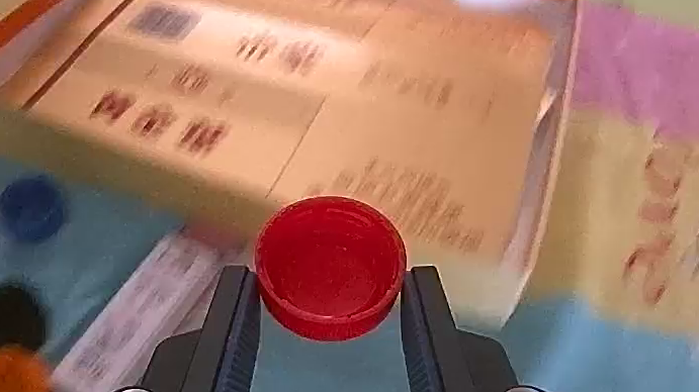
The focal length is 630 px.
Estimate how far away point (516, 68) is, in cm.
33.1
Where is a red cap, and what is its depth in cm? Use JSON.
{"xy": [332, 259], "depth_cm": 12.6}
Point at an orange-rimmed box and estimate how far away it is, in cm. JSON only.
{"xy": [225, 67], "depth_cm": 32.9}
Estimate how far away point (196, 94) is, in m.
0.315
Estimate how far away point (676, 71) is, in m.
0.351
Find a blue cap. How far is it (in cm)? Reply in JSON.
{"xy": [28, 204], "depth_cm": 25.1}
